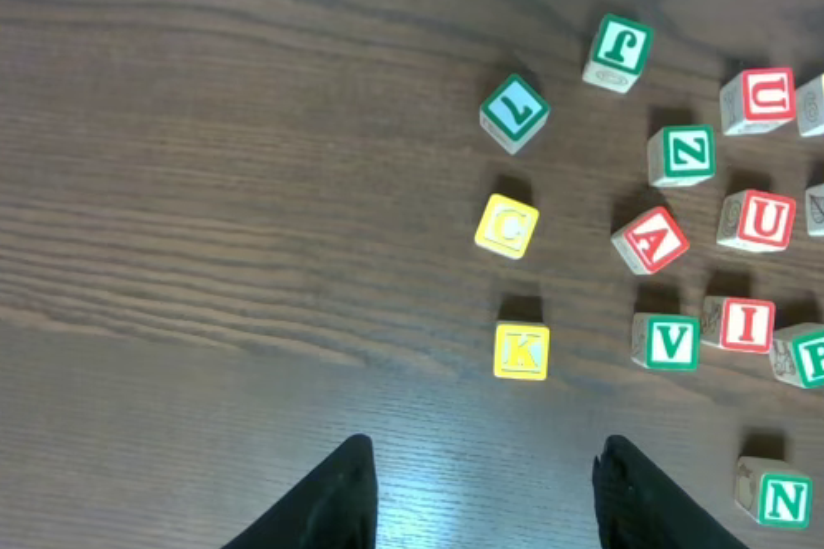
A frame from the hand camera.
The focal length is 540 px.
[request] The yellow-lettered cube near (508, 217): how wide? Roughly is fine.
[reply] It measures about 29 millimetres.
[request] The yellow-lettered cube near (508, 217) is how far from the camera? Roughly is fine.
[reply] 308 millimetres from the camera.
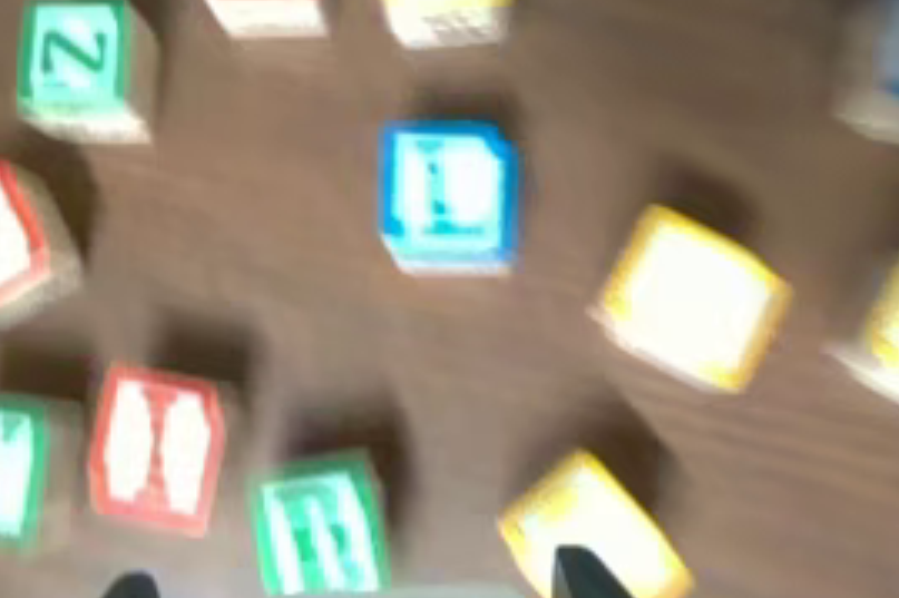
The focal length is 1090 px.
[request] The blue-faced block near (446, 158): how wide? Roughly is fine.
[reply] It measures about 33 millimetres.
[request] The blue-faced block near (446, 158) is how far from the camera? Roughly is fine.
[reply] 272 millimetres from the camera.
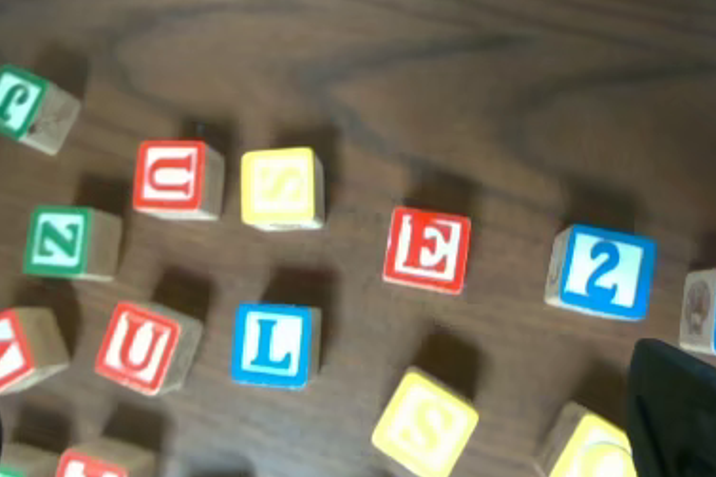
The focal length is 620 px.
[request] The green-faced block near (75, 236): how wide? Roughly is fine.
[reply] It measures about 39 millimetres.
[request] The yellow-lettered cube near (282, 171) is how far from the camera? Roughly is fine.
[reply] 255 millimetres from the camera.
